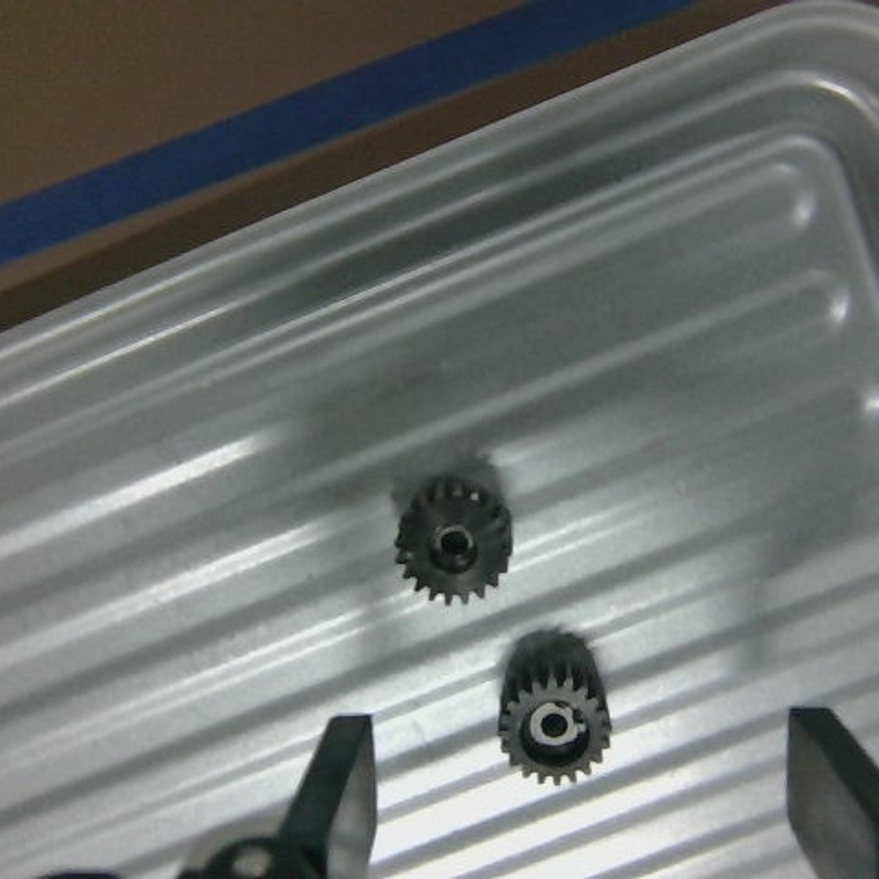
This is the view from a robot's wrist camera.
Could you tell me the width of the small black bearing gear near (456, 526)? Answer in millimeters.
~21 mm
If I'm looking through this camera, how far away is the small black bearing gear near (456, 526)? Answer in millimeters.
~154 mm
